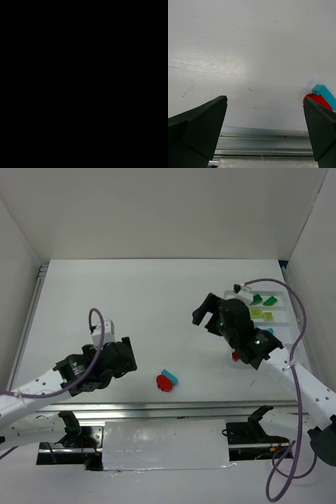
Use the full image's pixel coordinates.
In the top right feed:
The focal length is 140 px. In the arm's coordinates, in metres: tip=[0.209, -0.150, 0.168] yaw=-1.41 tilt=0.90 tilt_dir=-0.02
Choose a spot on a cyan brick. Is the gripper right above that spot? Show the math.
Cyan brick: at (326, 97)
Where the gripper would land: (251, 92)
Offset right in the image ≈ 0.157 m
Offset up in the image ≈ -0.010 m
Image right, in the arm's axes = (cos(yaw), sin(yaw)) = (cos(-1.41), sin(-1.41)) = (0.160, -0.987)
Image up, in the arm's axes = (-sin(yaw), cos(yaw)) = (0.987, 0.160)
Move = offset right × image right + offset up × image up = 0.157 × (0.160, -0.987) + (-0.010) × (0.987, 0.160) = (0.015, -0.157) m
Goal = tip + move = (0.209, -0.150) + (0.015, -0.157) = (0.224, -0.307) m
Distance to move = √(0.015² + (-0.157)²) = 0.158 m
Lined up (within 0.02 m)? 0.158 ≥ 0.02, so no
